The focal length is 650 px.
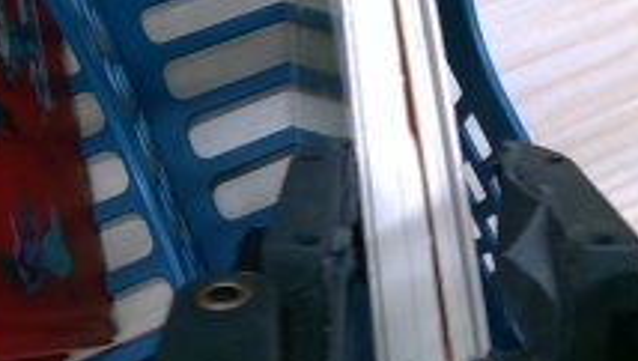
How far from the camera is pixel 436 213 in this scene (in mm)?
90

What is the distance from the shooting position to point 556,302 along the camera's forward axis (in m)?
0.079

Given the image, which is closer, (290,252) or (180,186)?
(290,252)

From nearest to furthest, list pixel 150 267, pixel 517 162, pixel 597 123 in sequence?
pixel 517 162 < pixel 150 267 < pixel 597 123

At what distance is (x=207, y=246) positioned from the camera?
224 mm

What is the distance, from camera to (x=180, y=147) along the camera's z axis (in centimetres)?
23.2

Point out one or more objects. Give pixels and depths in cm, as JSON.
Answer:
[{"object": "thin white book", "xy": [398, 180], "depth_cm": 9.1}]

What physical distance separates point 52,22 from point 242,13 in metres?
0.067

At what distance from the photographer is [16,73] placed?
0.646 ft

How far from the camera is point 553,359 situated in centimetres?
7.9

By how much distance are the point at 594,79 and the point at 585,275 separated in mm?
199

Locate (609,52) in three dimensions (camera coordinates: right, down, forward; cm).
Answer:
(11.8, -5.2, 25.3)

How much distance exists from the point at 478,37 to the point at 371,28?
59mm

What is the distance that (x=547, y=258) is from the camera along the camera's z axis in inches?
3.27

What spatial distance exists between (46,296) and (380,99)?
124mm

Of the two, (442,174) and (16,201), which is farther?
(16,201)

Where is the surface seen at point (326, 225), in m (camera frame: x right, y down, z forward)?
(0.001, 0.006, 0.081)

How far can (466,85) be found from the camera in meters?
0.163
